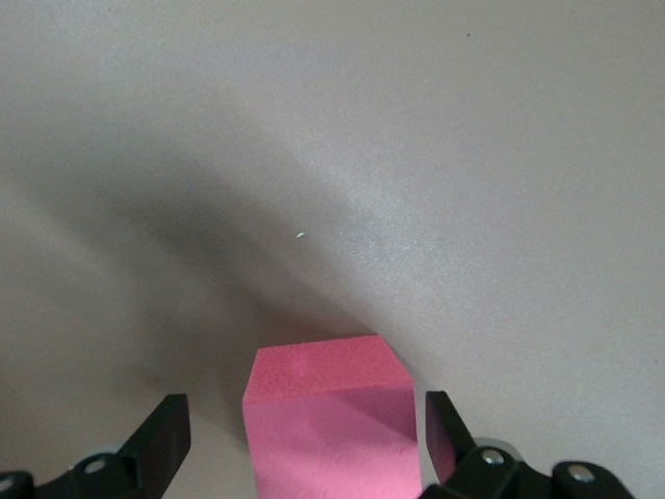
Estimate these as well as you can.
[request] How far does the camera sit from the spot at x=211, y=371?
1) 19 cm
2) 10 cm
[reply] 1)
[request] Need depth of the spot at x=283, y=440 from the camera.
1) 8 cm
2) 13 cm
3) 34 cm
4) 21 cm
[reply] 2)
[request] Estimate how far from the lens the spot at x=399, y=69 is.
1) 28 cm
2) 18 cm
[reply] 2)
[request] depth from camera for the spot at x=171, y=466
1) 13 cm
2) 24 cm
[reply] 1)
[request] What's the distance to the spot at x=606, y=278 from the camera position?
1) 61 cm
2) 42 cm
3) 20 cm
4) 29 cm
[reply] 3)
